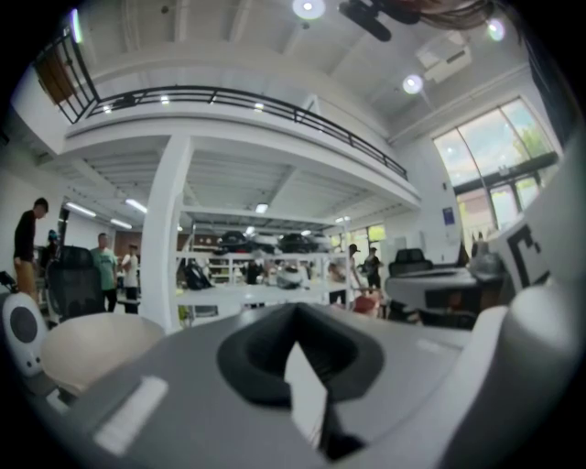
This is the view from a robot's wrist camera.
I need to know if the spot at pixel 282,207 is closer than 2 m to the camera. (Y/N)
N

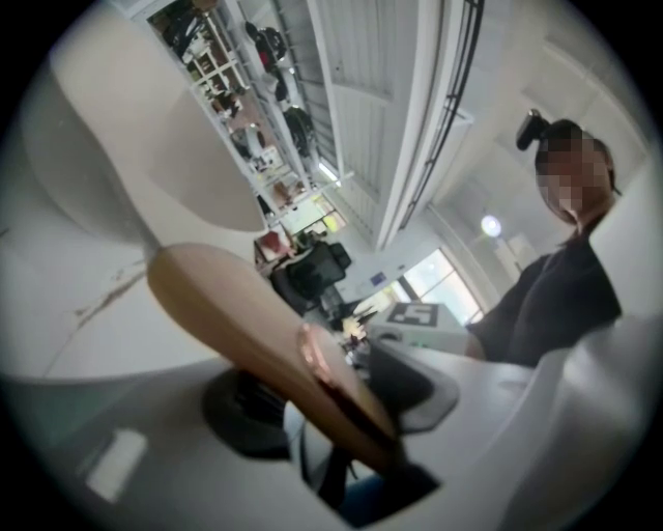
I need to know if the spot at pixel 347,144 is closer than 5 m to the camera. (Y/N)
Y

